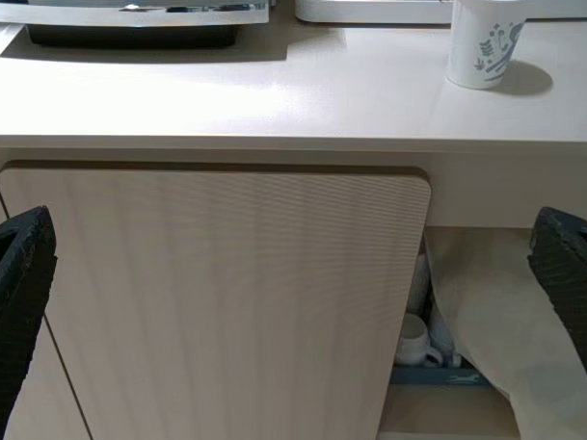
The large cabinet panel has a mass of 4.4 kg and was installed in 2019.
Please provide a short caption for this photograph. A robot gripper faces a pale cabinet with a partly open compartment beneath a white countertop.
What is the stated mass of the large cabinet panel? The large cabinet panel has a stated mass of 4.4 kg.
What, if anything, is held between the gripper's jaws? The gripper is not holding anything.
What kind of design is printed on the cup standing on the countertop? A grey plant-like design
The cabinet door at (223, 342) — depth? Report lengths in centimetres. 73.2 cm.
